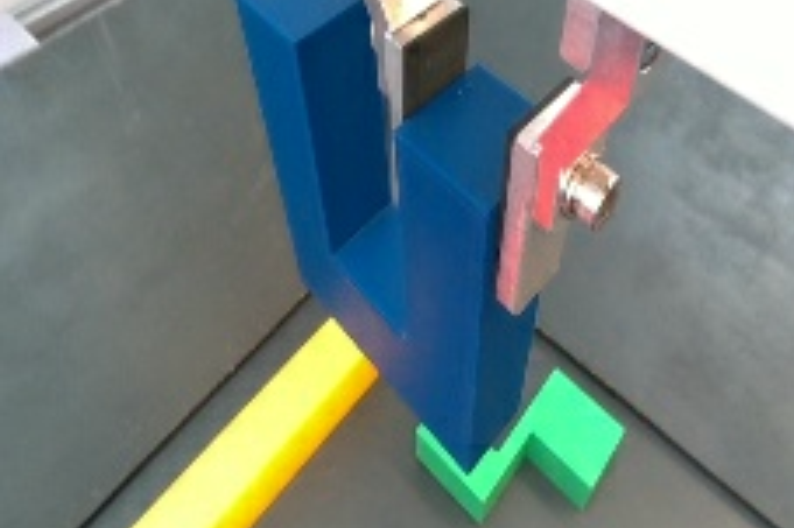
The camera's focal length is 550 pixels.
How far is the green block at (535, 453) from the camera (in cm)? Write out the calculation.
Real size ≈ 12.3 cm
Edges: (450, 489), (615, 421)
Apparent size = √((615 − 450)² + (489 − 421)²) = 178 px
Distance from the camera = focal length × real size ÷ apparent size = 550 × 12.3 ÷ 178 = 38.0 cm
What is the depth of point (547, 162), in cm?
11.5
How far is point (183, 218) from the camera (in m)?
0.41
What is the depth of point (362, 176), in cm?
20.5
